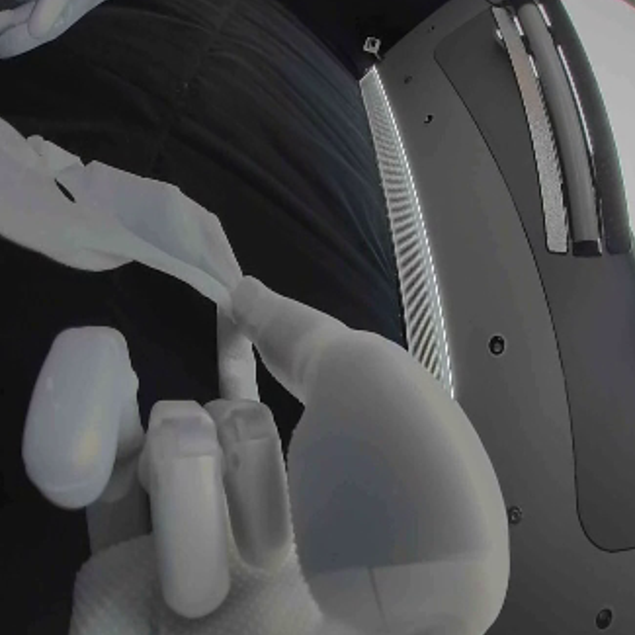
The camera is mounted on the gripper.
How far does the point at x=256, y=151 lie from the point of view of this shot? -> About 87 centimetres.
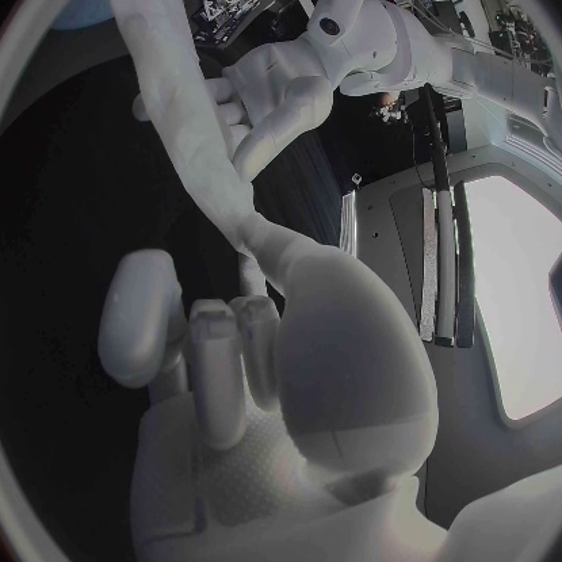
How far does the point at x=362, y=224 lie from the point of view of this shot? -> About 223 centimetres.
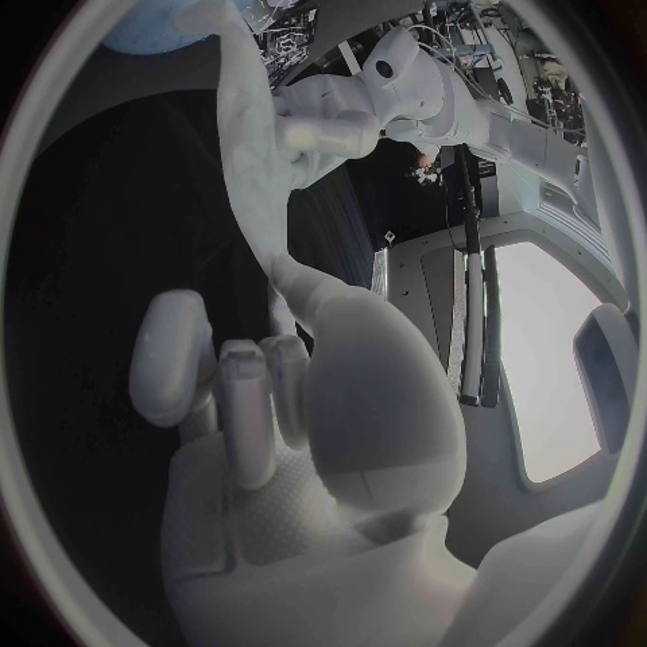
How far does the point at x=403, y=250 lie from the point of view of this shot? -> About 262 centimetres.
